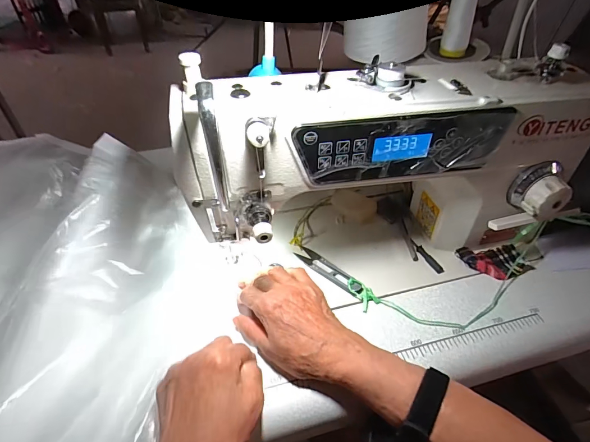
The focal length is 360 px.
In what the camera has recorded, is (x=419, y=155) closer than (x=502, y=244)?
Yes

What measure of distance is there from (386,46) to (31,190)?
59.0 cm

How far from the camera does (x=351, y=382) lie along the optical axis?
308mm

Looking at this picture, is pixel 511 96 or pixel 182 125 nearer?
pixel 182 125

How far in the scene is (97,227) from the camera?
15.63 inches

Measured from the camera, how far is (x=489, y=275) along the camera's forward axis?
1.349 ft

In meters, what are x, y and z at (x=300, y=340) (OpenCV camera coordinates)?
(0.006, 0.110, 0.328)

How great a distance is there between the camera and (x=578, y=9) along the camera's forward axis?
138.8 centimetres

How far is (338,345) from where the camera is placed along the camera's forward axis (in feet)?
1.065

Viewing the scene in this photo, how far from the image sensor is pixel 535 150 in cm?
37.0

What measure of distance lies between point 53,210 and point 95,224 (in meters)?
0.075

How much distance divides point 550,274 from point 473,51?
44.4 cm

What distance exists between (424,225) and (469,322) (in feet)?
0.447

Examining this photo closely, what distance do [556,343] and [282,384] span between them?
0.283m

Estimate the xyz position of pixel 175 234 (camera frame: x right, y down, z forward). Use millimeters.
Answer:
(-142, 16, 441)

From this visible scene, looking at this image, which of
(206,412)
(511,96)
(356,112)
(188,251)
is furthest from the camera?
(188,251)

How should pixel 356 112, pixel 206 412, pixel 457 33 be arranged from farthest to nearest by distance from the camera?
pixel 457 33, pixel 356 112, pixel 206 412

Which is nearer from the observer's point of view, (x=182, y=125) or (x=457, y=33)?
(x=182, y=125)

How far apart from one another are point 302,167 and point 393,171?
3.53 inches

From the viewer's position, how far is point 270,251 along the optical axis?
18.24 inches

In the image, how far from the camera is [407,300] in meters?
0.400

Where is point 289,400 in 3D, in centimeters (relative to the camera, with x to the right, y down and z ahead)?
(-0.4, 16.5, 33.0)

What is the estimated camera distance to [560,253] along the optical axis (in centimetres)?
42.6
